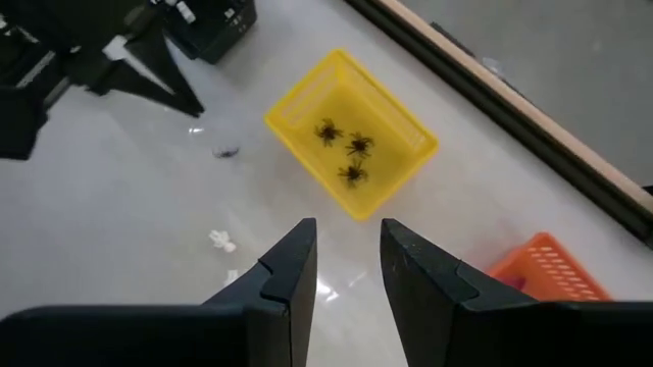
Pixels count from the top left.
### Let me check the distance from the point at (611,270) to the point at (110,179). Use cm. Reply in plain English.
My estimate is 58.8 cm.

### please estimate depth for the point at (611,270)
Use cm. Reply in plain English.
The point at (611,270) sits about 33.3 cm away.

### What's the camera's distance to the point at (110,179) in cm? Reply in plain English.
Its depth is about 43.2 cm.

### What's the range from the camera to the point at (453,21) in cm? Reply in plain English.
Its depth is about 125.4 cm.

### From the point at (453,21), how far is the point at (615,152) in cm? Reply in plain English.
I get 72.3 cm.

